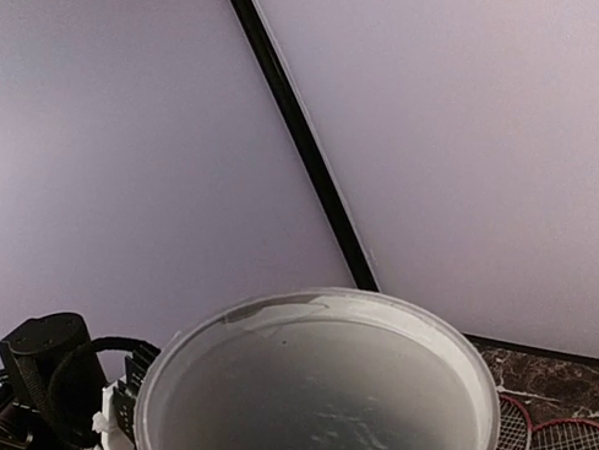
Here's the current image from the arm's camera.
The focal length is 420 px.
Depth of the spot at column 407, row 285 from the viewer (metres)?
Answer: 0.825 m.
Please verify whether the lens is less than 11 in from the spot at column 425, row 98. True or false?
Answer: False
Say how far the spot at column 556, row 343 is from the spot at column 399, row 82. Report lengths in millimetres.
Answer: About 485 mm, straight-line.
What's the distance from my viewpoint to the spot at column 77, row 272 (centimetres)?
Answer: Around 62.2 cm.
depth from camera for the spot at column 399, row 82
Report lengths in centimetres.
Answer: I'd estimate 60.3 cm.
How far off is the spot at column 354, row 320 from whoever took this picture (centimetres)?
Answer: 9.8 cm, roughly.
